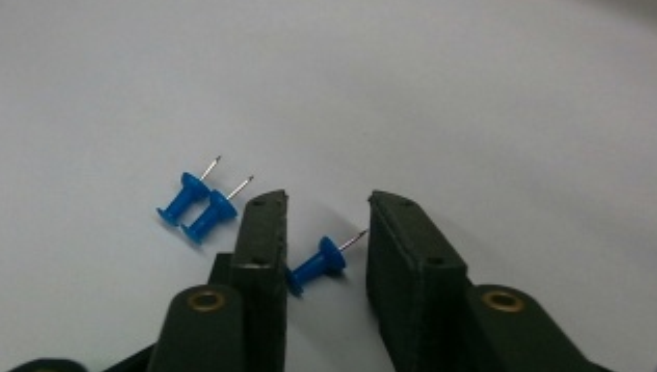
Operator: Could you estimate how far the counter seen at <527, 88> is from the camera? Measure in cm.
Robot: The counter seen at <527, 88> sits about 14.4 centimetres away.
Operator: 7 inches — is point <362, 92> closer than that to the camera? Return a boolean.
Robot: true
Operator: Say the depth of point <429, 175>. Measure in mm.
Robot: 126 millimetres.
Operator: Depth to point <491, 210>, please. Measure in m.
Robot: Roughly 0.121 metres from the viewpoint.
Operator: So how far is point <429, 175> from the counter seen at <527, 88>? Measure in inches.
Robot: It's about 1.8 inches.
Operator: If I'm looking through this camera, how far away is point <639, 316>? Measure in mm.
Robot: About 109 millimetres.
